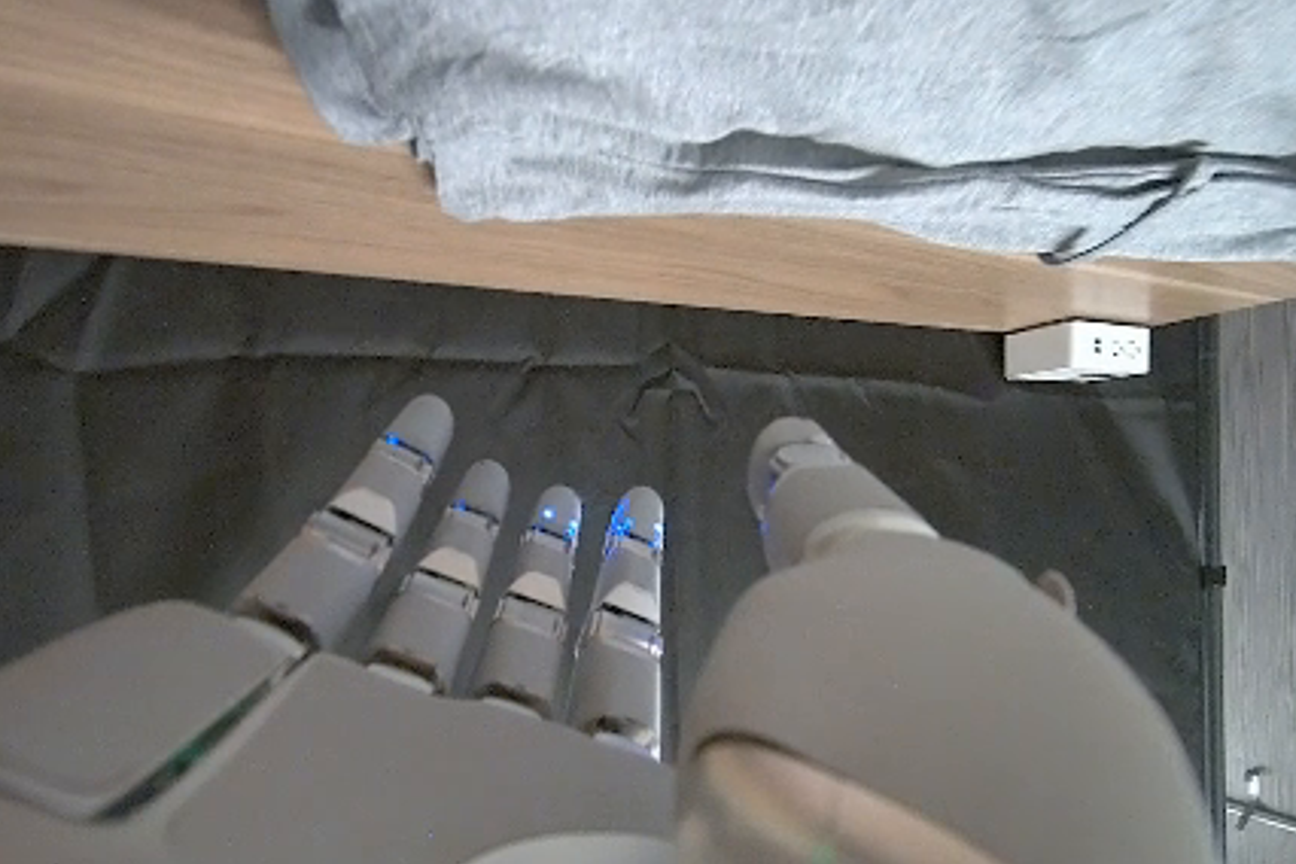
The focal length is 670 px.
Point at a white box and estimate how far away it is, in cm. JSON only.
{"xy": [1093, 345], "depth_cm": 67.7}
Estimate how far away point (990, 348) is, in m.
0.702
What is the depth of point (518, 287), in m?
0.467
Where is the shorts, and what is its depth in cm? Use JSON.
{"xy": [883, 92], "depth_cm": 21.6}
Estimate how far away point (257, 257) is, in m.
0.388
